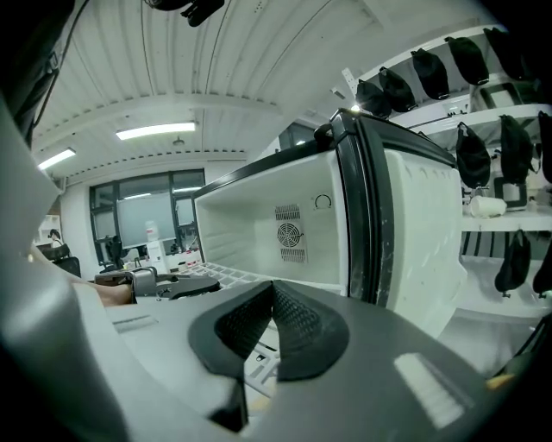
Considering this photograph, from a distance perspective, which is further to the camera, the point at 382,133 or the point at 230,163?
the point at 230,163

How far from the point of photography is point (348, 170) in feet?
0.39

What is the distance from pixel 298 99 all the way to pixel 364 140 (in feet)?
7.95

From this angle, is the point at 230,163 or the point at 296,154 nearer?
the point at 296,154

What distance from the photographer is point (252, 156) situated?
3756 millimetres

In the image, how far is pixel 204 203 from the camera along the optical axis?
0.38 metres

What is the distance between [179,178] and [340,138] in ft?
14.29

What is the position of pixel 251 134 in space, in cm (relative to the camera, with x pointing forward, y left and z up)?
(273.8, 54.1, 197.1)

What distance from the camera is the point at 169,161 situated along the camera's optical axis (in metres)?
2.81

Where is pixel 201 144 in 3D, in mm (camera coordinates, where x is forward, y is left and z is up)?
(2796, 1845, 1859)

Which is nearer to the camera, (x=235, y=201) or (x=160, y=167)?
(x=235, y=201)

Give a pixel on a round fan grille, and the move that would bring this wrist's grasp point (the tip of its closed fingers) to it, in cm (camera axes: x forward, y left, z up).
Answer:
(289, 236), offset (34.4, -5.9, -1.0)

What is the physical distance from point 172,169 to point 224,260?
163.33 inches

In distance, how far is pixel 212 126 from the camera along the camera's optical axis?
2.22 metres

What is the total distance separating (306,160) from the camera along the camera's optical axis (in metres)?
0.18

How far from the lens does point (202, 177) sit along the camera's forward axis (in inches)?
138.98

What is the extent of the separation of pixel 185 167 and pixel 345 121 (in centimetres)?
429.8

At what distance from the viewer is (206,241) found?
388mm
